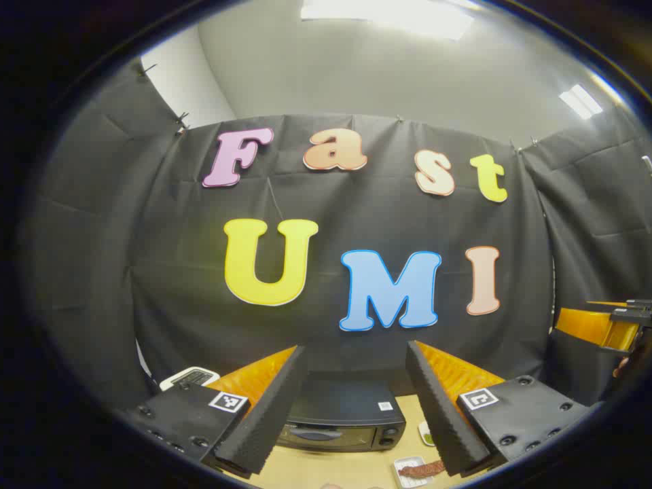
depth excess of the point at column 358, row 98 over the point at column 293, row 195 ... 731 mm.
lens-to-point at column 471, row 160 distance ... 733 mm.
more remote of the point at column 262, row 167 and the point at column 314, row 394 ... The point at column 262, row 167.
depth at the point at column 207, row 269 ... 728 mm.
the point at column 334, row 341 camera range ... 663 mm.
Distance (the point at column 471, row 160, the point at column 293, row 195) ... 785 mm.
